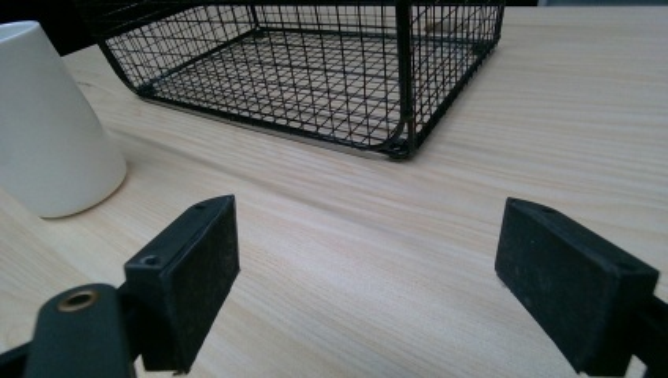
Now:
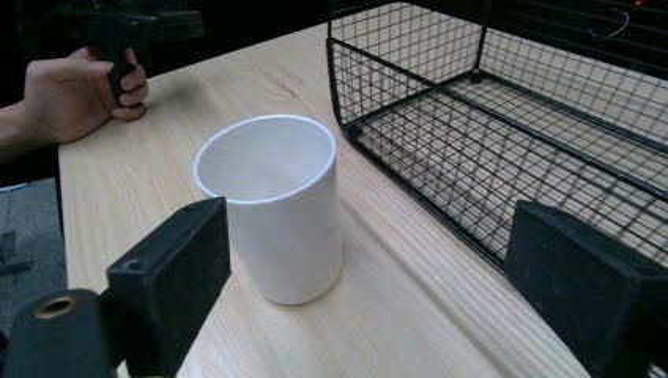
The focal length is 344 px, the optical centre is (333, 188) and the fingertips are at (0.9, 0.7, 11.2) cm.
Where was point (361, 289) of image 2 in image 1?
[149, 182]
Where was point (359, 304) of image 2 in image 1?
[146, 192]
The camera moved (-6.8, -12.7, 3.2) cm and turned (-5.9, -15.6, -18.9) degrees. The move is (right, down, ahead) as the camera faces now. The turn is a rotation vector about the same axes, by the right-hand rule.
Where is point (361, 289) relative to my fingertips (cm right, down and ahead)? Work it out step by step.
Same point in image 1: (149, 182)
Lens distortion: small
With the camera's turn undone = (149, 182) rotated by (5.9, 15.6, 18.9) degrees = (269, 109)
Parallax in y = 109 - 289 = -180 px
Pixels from centre = 109 - 188 = -79 px
Depth = (focal length * move down - pixels from centre * move ahead) / parallax = (344 * (-12.7) - (-79) * 3.2) / (-180) = (-4368.8 - (-252.8)) / (-180) = -4116 / (-180) = 22.9 cm
Right of the camera = (x - centre x) * depth / focal length = (361 - 333) * 22.9 / 344 = 1.9 cm
Down from the camera = (y - centre y) * depth / focal length = (289 - 188) * 22.9 / 344 = 6.7 cm
Offset = (right, down, depth) - fingertips = (1.9, 6.7, 22.9) - (0.9, 0.7, 11.2) = (1.0, 6.0, 11.7) cm
Would closing now pinch that exact spot? no
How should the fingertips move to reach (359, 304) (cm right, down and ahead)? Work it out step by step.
Same point in image 1: (146, 192)
Lens distortion: small
With the camera's turn undone = (146, 192) rotated by (5.9, 15.6, 18.9) degrees = (264, 117)
Parallax in y = 117 - 304 = -187 px
Pixels from centre = 117 - 188 = -71 px
Depth = (focal length * move down - pixels from centre * move ahead) / parallax = (344 * (-12.7) - (-71) * 3.2) / (-187) = (-4368.8 - (-227.2)) / (-187) = -4141.6 / (-187) = 22.1 cm
Right of the camera = (x - centre x) * depth / focal length = (359 - 333) * 22.1 / 344 = 1.7 cm
Down from the camera = (y - centre y) * depth / focal length = (304 - 188) * 22.1 / 344 = 7.5 cm
Offset = (right, down, depth) - fingertips = (1.7, 7.5, 22.1) - (0.9, 0.7, 11.2) = (0.8, 6.8, 10.9) cm
Would closing now pinch that exact spot? no
